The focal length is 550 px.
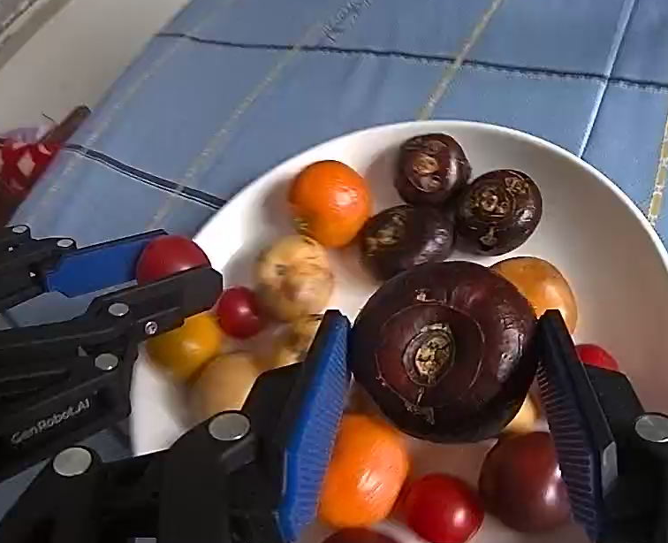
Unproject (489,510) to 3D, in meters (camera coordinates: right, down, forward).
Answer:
(0.053, 0.091, 0.183)

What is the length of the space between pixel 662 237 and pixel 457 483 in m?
0.159

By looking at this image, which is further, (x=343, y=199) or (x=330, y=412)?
(x=343, y=199)

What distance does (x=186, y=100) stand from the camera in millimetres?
468

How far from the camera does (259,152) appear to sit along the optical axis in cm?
38.8

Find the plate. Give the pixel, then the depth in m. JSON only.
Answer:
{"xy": [628, 221], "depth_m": 0.211}

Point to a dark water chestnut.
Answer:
(447,349)

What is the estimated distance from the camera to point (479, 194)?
0.251m

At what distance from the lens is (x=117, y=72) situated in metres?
1.342

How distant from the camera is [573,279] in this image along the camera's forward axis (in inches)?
9.21

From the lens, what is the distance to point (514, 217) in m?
0.241

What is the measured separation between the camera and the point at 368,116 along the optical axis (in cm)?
36.7

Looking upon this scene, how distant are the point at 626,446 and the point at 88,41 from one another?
4.893 ft

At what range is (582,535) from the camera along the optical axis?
0.546ft

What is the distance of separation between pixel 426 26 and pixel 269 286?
269 mm

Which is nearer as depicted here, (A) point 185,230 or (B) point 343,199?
(B) point 343,199

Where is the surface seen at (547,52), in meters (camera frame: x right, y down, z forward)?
(0.147, -0.153, 0.339)

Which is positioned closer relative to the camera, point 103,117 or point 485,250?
point 485,250

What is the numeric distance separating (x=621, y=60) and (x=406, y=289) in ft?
0.967
